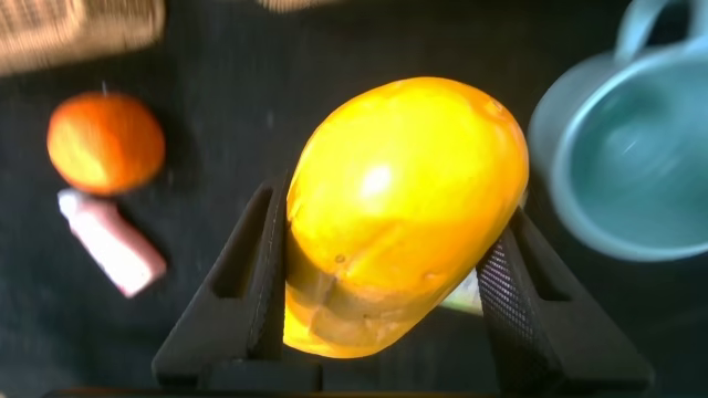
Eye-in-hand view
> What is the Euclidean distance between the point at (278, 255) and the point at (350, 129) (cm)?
around 3.9 centimetres
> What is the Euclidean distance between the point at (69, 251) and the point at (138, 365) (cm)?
around 16.2 centimetres
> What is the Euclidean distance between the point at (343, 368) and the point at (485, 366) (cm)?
around 13.1 centimetres
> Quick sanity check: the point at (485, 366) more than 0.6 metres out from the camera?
no
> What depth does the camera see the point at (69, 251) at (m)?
around 0.406 metres
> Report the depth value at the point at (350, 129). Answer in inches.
around 3.7 inches
